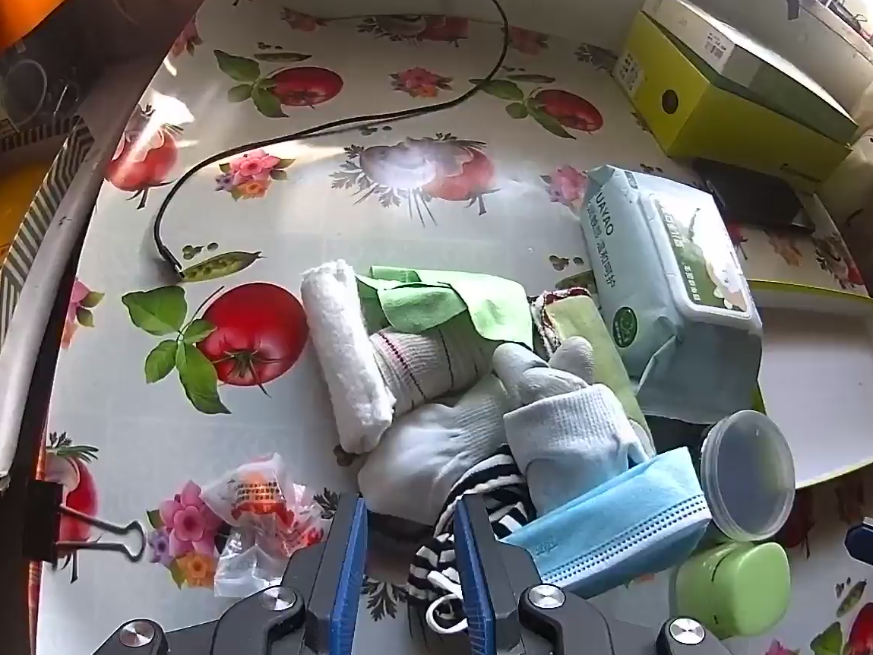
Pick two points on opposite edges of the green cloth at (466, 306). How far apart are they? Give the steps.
Physical size ~ 8.9 cm
Endpoints: (360, 296), (530, 313)
Size in pixels = sqrt((530 - 360)**2 + (313 - 296)**2) = 171 px
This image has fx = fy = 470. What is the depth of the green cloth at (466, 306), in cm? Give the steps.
Distance from the camera = focal length * physical size / size in pixels = 470 * 8.9 / 171 = 24.5 cm
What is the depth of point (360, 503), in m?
0.118
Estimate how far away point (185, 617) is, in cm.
20.8
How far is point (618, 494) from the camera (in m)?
0.154
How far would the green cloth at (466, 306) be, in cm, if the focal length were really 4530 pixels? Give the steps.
Distance from the camera = focal length * physical size / size in pixels = 4530 * 8.9 / 171 = 235.8 cm
